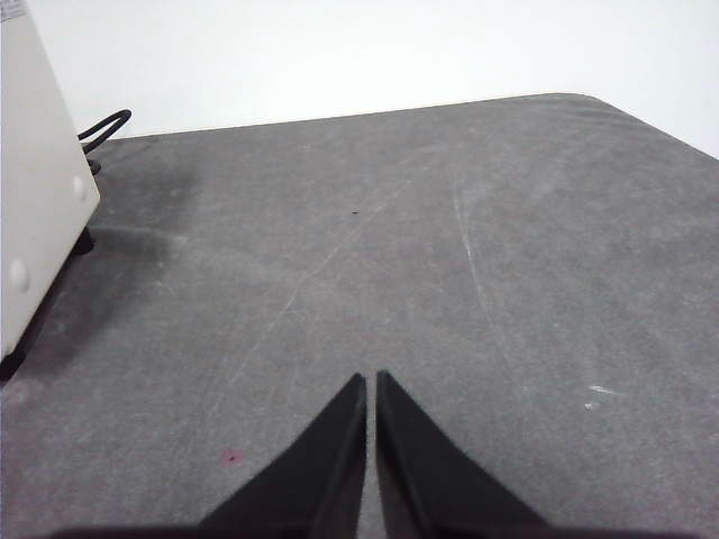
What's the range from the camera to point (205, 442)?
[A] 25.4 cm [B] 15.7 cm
A

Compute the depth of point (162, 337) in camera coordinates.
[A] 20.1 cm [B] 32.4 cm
B

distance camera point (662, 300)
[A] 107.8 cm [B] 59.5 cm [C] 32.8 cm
C

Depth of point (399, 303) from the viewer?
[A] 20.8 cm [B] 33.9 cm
B

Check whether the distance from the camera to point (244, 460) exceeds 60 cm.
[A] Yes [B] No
B

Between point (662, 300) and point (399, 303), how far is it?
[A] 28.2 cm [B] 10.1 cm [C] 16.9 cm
C

